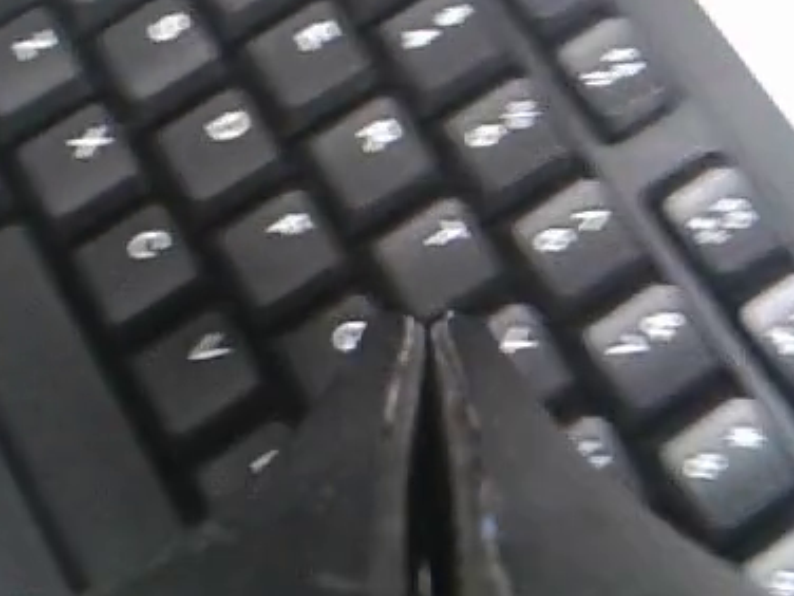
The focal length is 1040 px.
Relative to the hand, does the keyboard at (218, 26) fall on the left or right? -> left
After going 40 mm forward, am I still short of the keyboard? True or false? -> true
